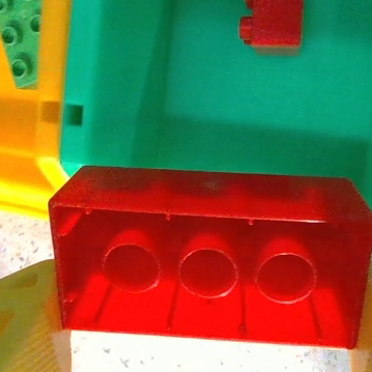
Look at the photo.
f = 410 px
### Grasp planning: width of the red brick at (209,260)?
Approximately 3.3 cm.

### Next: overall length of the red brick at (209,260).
Approximately 5.9 cm.

